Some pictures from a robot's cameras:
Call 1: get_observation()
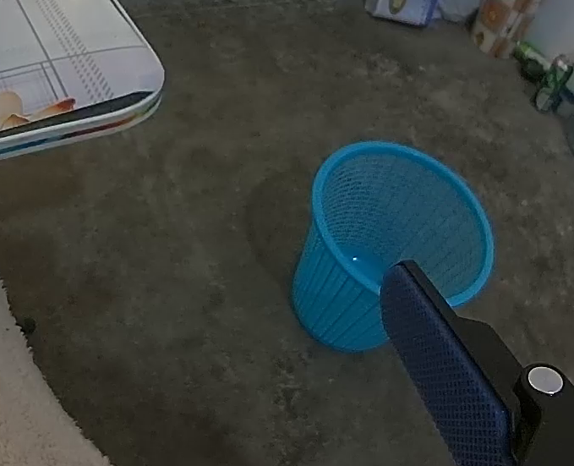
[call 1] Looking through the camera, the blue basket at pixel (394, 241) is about 69.8 cm away.
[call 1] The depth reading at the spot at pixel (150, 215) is 70.2 cm.
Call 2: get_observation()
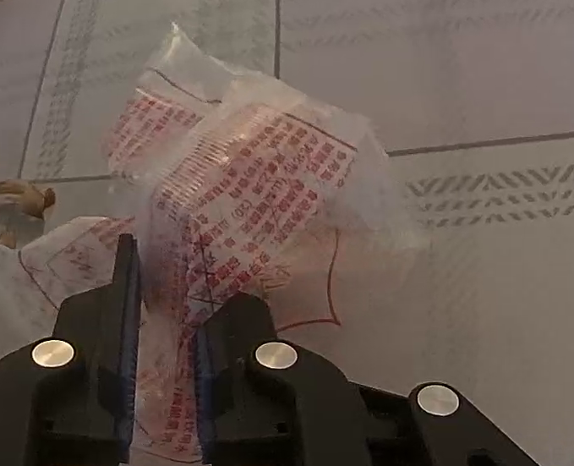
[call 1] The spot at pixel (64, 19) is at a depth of 25.1 cm.
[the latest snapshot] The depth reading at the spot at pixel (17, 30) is 19.7 cm.
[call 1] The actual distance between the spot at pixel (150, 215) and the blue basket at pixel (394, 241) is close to 33.3 cm.
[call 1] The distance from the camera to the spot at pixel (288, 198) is 79.1 cm.
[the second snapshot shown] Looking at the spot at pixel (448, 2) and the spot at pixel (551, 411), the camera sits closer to the spot at pixel (551, 411).
